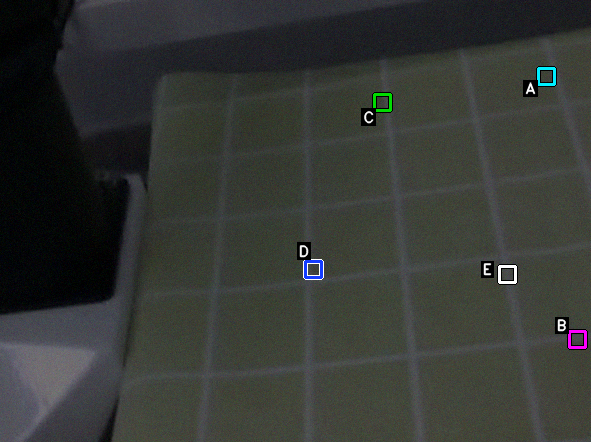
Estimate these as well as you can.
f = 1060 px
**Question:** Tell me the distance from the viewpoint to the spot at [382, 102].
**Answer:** 537 mm

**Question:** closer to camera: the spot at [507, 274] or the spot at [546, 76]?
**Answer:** The spot at [507, 274]

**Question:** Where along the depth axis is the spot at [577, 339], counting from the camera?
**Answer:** 399 mm

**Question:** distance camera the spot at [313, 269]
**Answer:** 453 mm

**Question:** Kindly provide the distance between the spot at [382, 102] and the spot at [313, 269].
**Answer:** 120 mm

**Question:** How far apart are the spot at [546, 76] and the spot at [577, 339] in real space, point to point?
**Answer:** 177 mm

